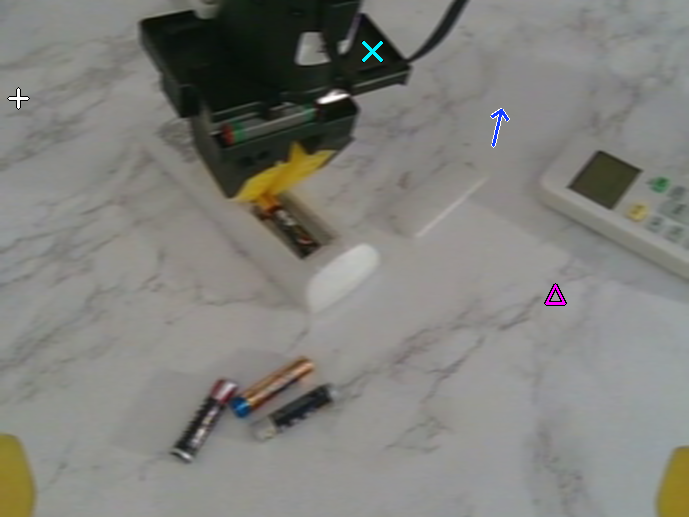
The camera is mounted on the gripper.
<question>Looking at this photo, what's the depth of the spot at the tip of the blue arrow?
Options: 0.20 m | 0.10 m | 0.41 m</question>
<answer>0.41 m</answer>
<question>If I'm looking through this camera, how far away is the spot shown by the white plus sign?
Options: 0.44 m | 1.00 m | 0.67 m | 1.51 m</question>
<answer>0.44 m</answer>
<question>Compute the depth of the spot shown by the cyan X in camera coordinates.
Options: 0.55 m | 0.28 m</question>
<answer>0.28 m</answer>
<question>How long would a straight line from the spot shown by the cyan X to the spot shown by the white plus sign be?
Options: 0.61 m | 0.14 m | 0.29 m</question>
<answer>0.29 m</answer>
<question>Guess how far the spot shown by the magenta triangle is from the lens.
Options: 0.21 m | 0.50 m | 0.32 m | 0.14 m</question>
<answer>0.32 m</answer>
